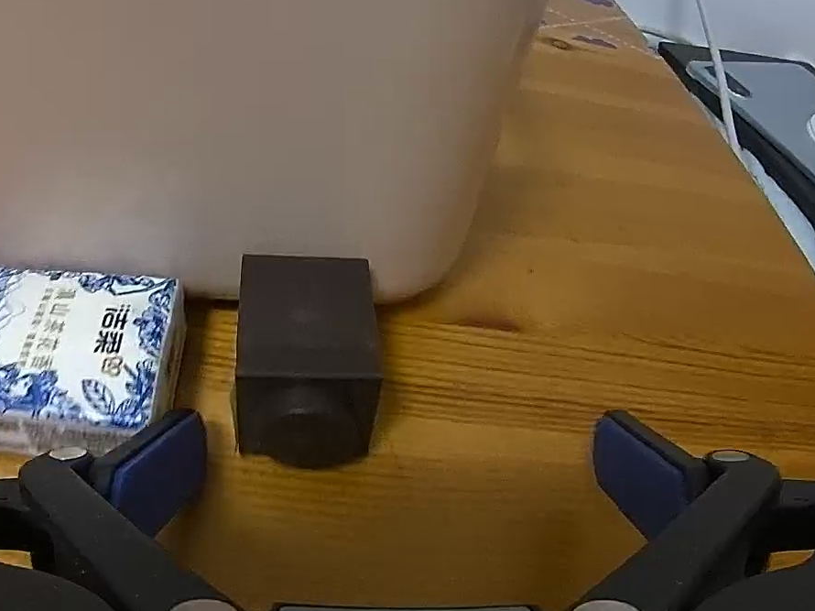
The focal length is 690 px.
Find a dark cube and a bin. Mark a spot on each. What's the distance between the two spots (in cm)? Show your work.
Dark cube: pixel (308, 358), depth ≈ 14.6 cm
Bin: pixel (119, 57), depth ≈ 12.9 cm
Gap in the image plane ≈ 7.4 cm
Depth gap = 14.6 - 12.9 = 1.7 cm
Straight-line distance = √(gap in the image plane² + depth gap²) = √(7.4² + 1.7²) = 7.6 cm
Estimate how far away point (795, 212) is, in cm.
44.2
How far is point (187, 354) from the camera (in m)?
0.18
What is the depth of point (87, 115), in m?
0.14
